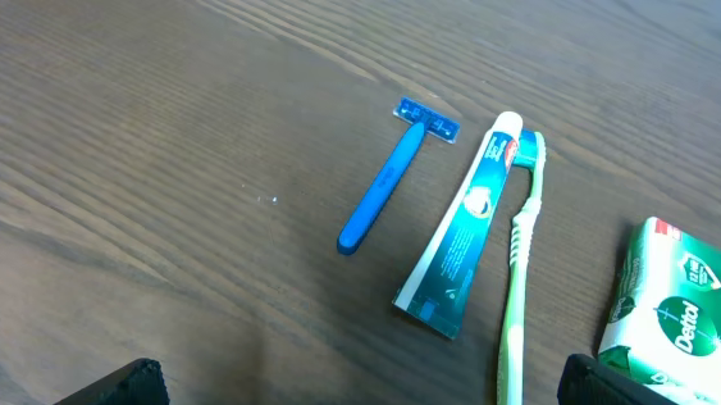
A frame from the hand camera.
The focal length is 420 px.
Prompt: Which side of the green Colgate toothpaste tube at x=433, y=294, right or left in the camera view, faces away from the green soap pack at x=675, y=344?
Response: Left

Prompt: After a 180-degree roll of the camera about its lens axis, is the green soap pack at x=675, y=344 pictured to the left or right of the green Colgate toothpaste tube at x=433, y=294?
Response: Left

